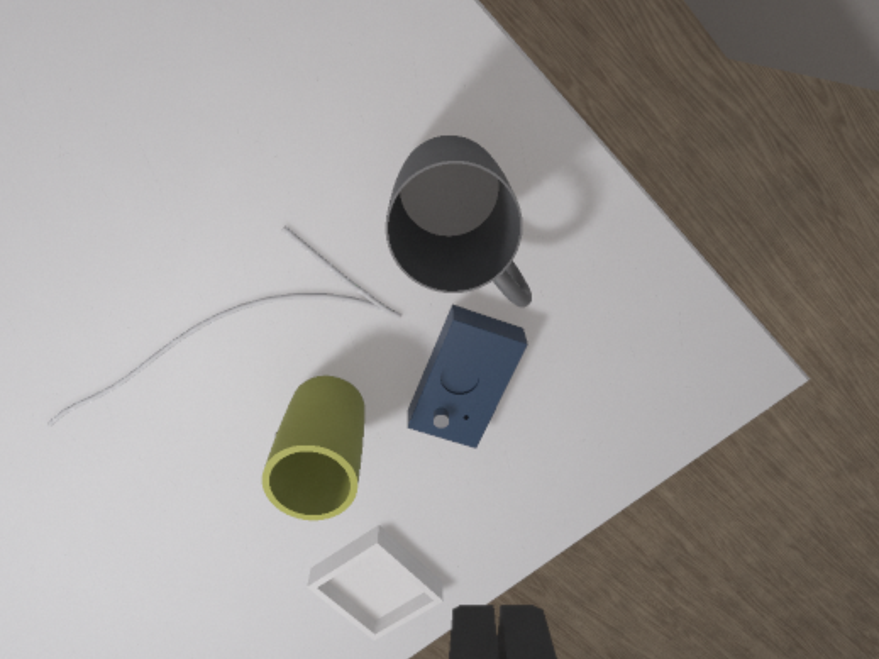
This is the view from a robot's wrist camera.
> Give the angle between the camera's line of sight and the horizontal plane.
64°
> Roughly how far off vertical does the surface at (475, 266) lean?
1°
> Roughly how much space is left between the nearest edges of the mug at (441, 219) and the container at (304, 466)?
4.8 in
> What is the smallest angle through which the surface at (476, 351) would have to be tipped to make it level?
0°
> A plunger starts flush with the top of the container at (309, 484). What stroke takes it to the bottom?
3.4 in
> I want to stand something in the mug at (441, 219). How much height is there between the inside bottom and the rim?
3.3 in
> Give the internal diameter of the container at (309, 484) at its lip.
2.0 in
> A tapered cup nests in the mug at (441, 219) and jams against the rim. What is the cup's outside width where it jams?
2.7 in
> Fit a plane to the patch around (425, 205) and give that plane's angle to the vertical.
90°
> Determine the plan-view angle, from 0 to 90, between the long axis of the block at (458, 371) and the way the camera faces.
23°
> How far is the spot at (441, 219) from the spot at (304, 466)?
7.8 in
